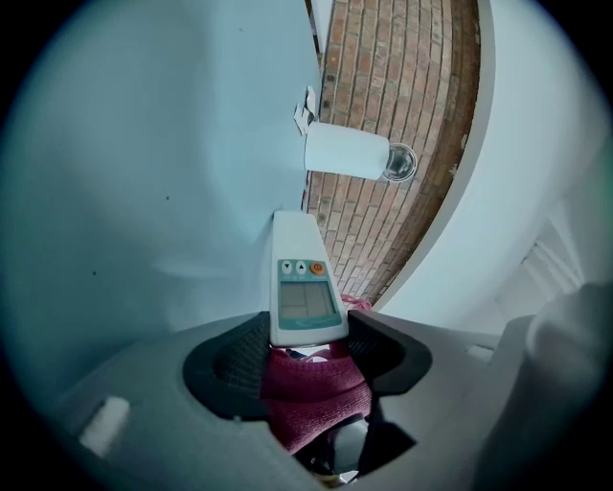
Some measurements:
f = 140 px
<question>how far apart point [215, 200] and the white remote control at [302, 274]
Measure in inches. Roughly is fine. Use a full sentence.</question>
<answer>The Euclidean distance from point [215, 200] to the white remote control at [302, 274] measures 3 in.</answer>
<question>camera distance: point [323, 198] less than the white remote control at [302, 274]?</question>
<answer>no</answer>
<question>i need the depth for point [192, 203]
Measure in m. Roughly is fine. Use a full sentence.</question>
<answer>The range from the camera to point [192, 203] is 0.06 m.</answer>
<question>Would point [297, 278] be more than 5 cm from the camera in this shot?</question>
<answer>yes</answer>
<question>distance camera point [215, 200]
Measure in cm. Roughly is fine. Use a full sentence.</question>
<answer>Looking through the camera, point [215, 200] is about 8 cm away.</answer>
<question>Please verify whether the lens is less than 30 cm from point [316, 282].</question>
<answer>yes</answer>
